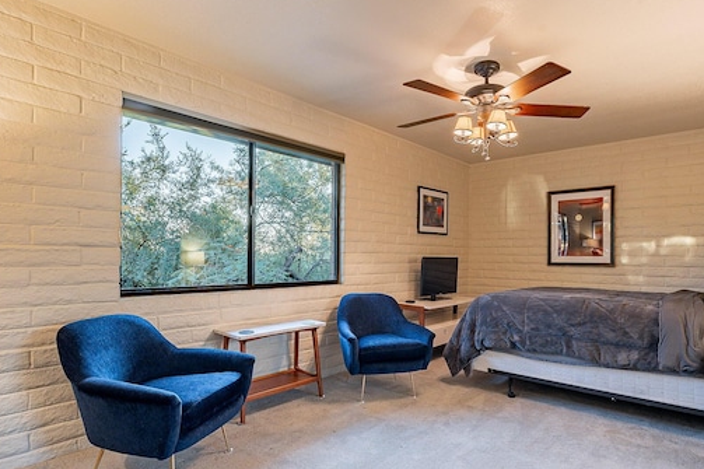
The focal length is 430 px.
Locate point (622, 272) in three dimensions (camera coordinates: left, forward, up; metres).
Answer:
(-3.15, 4.73, -0.44)

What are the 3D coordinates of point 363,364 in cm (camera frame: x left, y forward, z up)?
(-10, 332, -103)

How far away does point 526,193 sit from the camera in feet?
18.2

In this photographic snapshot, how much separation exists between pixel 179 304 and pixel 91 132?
4.03 feet

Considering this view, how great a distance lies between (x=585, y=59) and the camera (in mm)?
2870

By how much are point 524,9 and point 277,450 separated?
288 cm

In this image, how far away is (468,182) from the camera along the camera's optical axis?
20.1 ft

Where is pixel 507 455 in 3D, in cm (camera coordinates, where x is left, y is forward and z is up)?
(-92, 239, -130)

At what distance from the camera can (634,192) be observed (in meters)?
4.67

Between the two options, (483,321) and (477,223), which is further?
(477,223)

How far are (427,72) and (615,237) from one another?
3.26 m

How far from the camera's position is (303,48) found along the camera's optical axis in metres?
2.93

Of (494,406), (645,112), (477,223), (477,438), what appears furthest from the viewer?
(477,223)

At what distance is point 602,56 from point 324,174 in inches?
99.4

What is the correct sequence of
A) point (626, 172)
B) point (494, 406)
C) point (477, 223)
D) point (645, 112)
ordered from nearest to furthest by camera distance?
point (494, 406) → point (645, 112) → point (626, 172) → point (477, 223)

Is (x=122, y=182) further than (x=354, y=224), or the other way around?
(x=354, y=224)

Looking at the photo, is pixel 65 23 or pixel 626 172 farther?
pixel 626 172

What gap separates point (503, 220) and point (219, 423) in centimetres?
460

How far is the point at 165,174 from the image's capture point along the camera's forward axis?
320cm

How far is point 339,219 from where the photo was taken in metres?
4.33

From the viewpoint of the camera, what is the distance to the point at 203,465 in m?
2.36

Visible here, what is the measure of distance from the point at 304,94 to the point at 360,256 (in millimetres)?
1678

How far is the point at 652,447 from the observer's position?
2444mm
